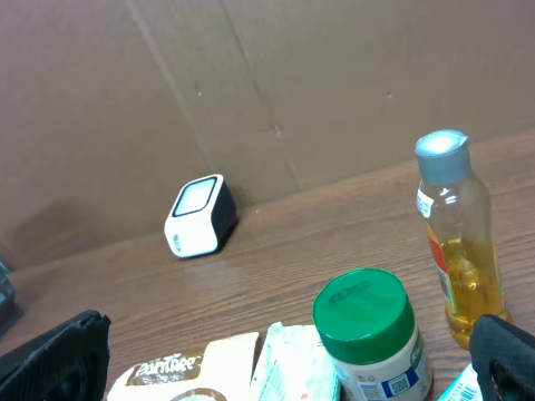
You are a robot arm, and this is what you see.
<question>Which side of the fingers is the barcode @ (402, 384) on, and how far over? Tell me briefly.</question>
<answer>About 3 inches right.</answer>
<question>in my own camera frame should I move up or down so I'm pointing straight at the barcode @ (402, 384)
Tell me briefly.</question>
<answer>In the picture, down.</answer>
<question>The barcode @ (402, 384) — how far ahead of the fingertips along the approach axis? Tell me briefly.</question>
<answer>Estimated 4 inches.</answer>
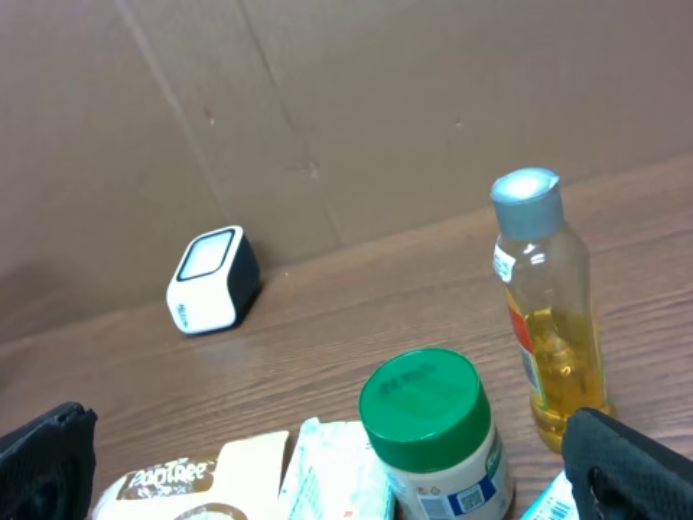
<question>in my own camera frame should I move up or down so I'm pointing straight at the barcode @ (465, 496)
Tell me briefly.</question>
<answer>In the picture, down.</answer>
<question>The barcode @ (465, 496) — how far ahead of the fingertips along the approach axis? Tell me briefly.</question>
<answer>Estimated 3 inches.</answer>
